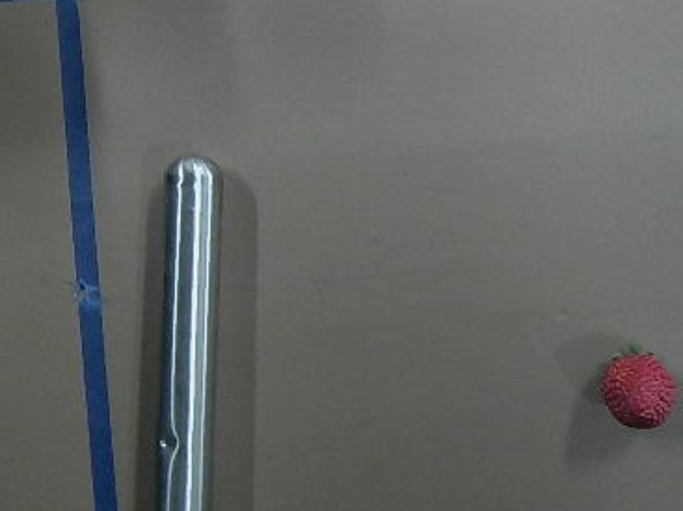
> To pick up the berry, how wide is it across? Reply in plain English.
About 1.2 inches.
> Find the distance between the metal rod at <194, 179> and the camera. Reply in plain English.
About 14.1 inches from the camera.
